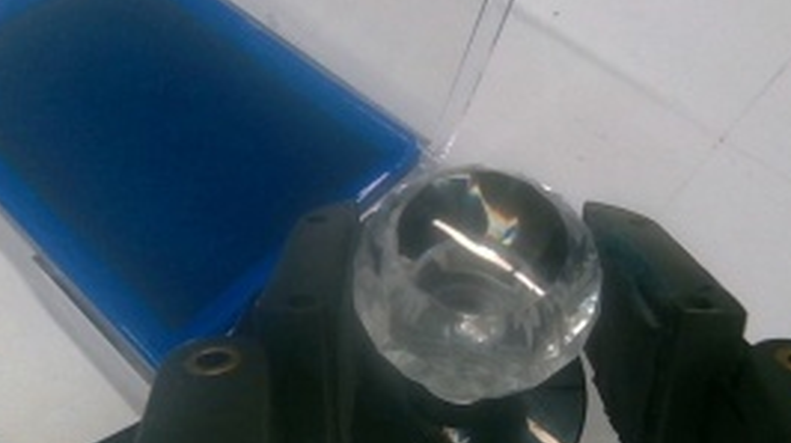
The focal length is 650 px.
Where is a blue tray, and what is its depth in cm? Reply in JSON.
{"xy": [153, 135], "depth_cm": 16.7}
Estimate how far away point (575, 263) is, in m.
0.087
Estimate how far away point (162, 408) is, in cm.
6.6
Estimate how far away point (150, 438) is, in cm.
6.2
